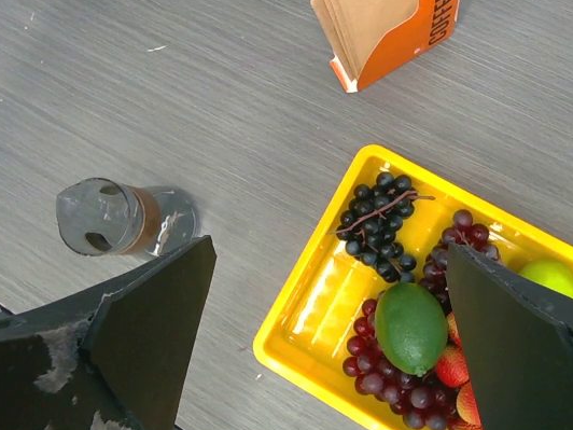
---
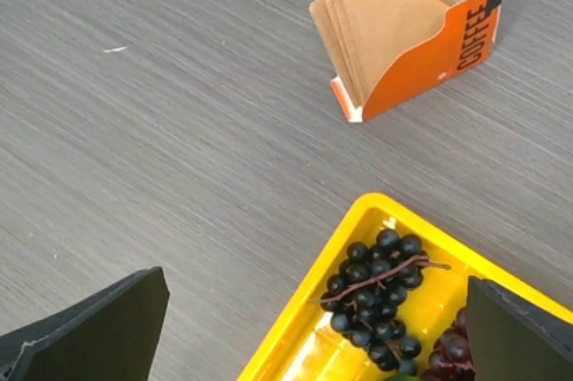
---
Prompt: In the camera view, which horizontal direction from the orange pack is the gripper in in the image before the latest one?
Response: left

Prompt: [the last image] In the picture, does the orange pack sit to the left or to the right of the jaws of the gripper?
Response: right

